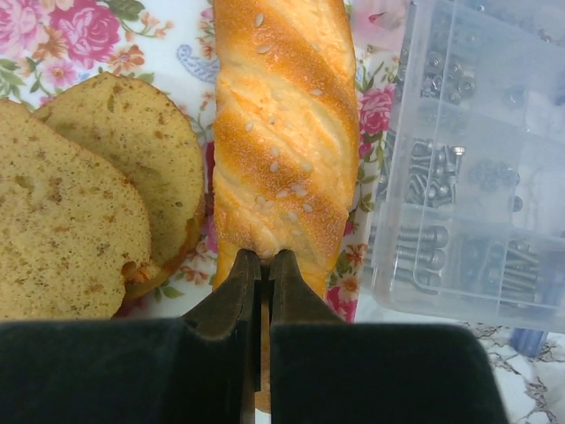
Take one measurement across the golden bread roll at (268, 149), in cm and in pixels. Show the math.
Actual size ≈ 5.6 cm
Opposite edges: (215, 149), (357, 149)
Size in the image = 357 - 215 = 142 px
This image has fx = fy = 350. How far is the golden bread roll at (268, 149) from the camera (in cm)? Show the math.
Distance from the camera = focal length · actual size / size in the image = 350 · 5.6 / 142 = 13.8 cm
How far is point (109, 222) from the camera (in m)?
0.12
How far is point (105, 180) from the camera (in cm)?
11.8
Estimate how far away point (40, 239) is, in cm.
11.3
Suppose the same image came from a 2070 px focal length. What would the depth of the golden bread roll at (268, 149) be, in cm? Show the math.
Distance from the camera = focal length · actual size / size in the image = 2070 · 5.6 / 142 = 81.6 cm
